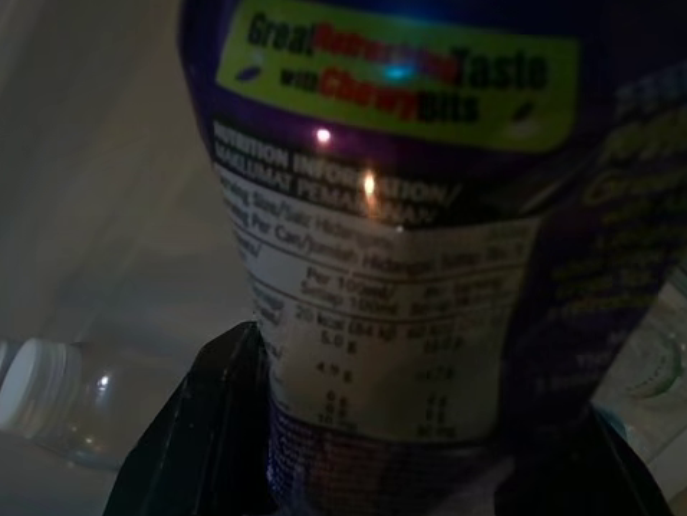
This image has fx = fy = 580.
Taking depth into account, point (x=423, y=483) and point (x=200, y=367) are 33 millimetres apart.
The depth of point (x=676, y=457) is 375 millimetres.
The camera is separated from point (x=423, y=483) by 65 millimetres.
